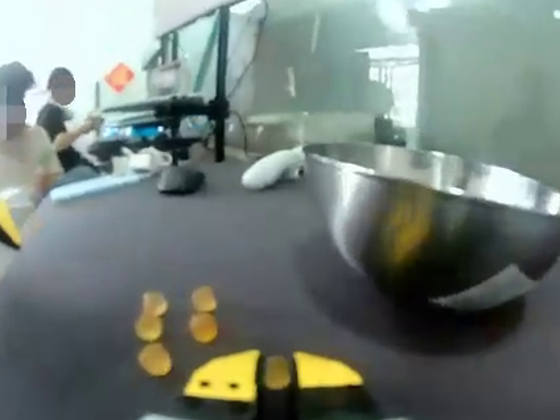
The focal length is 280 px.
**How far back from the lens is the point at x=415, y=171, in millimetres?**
Roughly 240 millimetres.

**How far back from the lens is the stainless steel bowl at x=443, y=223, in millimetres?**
Roughly 91 millimetres.

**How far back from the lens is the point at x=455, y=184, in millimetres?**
Roughly 220 millimetres.

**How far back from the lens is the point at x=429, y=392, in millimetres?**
Roughly 98 millimetres.

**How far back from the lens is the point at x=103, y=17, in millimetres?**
Roughly 2423 millimetres.

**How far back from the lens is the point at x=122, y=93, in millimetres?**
Roughly 3139 millimetres.

